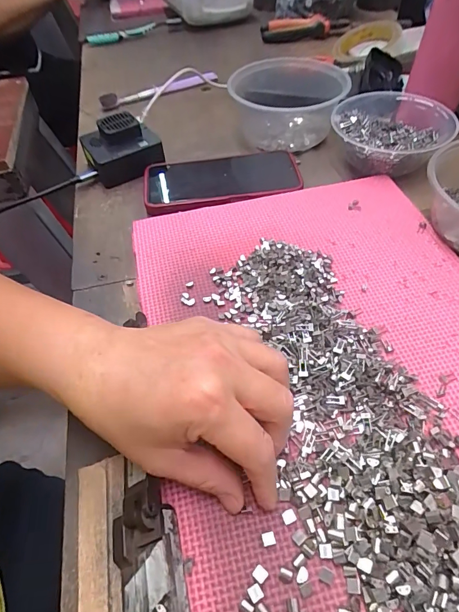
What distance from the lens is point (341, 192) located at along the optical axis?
39.6 centimetres

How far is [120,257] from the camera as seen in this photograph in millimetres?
370

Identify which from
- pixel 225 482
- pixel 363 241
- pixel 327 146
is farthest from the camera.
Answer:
pixel 327 146

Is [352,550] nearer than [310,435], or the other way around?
[352,550]

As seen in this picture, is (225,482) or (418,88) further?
(418,88)

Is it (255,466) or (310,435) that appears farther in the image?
(310,435)

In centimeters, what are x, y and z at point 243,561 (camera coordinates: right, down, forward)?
(0.7, 13.4, 20.4)

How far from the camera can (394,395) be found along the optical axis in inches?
9.88

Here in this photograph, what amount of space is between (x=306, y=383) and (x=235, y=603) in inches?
4.98

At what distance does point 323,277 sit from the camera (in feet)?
1.041

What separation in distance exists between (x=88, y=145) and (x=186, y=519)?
1.320ft

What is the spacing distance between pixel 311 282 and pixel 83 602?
0.825 ft

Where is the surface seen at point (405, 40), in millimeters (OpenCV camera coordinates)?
(269, -405, 592)

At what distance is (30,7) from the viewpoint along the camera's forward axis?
0.994 m

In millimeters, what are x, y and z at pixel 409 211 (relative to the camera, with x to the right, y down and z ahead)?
(171, -90, 370)

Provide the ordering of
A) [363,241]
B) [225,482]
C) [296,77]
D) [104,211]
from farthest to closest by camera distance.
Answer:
[296,77]
[104,211]
[363,241]
[225,482]

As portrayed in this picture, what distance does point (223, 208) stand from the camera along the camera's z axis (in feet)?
1.287

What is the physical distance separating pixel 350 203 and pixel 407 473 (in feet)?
0.827

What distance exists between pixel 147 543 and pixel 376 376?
0.170 metres

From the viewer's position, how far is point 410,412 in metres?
0.245

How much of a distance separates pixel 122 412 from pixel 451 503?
175mm

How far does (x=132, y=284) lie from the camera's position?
0.345 metres

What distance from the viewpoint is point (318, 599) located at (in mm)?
193
